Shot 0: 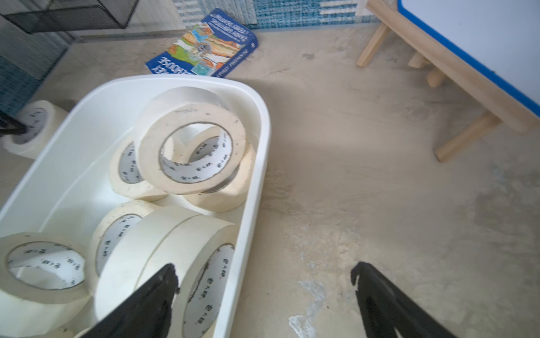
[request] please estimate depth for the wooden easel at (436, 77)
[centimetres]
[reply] 22cm
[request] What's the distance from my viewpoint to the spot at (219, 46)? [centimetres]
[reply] 38cm
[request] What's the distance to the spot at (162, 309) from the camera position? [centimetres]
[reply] 8cm
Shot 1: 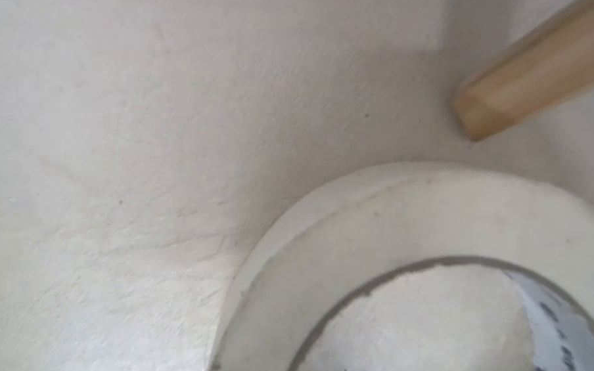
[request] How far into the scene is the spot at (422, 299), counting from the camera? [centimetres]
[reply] 14cm
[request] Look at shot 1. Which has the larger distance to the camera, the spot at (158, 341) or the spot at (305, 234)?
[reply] the spot at (158, 341)
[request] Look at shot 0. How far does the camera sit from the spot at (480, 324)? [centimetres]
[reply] 18cm
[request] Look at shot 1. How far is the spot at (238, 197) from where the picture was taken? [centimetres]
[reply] 13cm
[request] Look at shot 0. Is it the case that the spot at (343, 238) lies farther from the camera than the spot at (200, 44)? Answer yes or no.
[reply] no
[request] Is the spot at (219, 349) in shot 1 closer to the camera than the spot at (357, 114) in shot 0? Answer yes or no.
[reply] yes
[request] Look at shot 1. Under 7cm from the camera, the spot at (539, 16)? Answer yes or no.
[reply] no
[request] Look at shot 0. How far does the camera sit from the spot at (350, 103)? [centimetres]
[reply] 30cm
